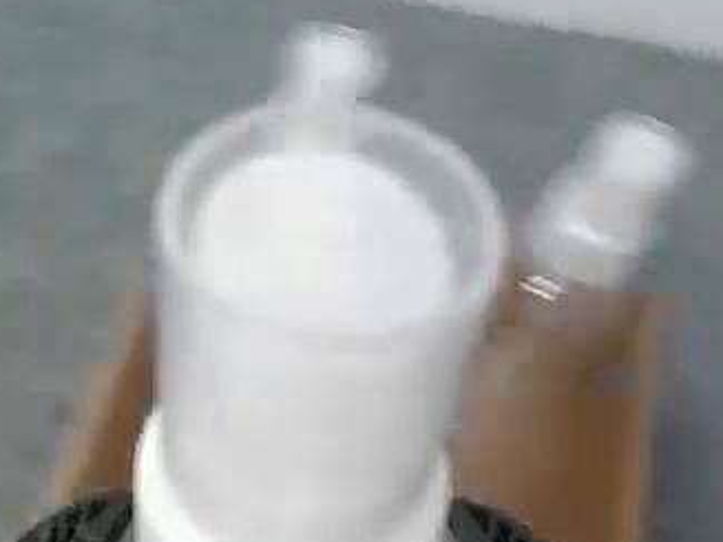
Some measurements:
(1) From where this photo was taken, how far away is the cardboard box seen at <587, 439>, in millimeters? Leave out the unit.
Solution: 341
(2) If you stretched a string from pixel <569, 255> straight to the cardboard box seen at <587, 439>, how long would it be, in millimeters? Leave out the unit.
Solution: 84
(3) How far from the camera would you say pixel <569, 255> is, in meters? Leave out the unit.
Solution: 0.287
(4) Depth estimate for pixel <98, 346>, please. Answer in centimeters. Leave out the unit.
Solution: 35.8
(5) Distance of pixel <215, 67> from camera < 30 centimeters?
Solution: no
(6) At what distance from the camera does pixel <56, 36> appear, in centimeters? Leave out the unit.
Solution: 43.5
